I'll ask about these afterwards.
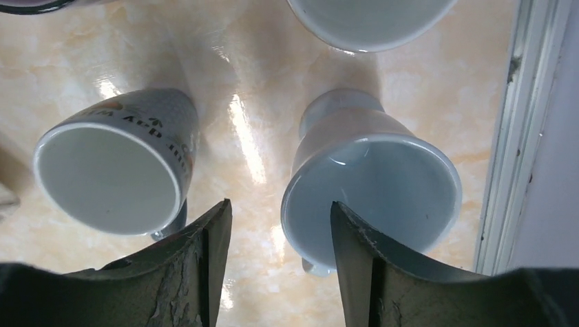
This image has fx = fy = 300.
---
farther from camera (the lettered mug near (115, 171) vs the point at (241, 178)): the point at (241, 178)
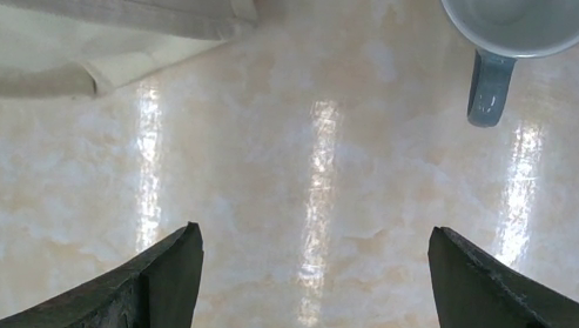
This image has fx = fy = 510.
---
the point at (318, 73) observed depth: 29.8 centimetres
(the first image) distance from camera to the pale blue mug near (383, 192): 18.8 centimetres
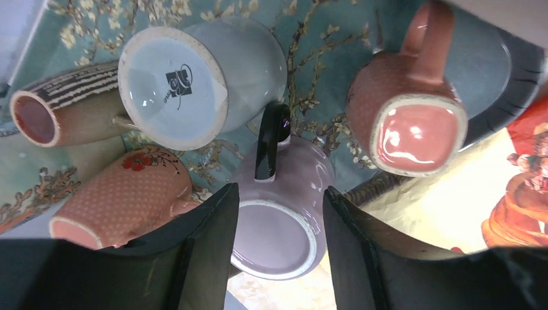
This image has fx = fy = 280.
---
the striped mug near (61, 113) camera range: 19.2 centimetres
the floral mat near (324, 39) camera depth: 20.8 centimetres
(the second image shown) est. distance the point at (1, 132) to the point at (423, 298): 30.7 centimetres
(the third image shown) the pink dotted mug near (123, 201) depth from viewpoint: 22.6 centimetres
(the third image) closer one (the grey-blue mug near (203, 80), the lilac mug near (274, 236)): the grey-blue mug
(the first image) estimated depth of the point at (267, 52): 19.5 centimetres
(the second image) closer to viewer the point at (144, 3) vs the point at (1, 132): the point at (144, 3)
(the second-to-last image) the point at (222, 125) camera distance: 32.1 centimetres
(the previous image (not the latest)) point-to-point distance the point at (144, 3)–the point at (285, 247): 16.7 centimetres
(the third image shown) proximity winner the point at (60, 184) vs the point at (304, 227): the point at (304, 227)
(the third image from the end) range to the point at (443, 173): 13.5 centimetres
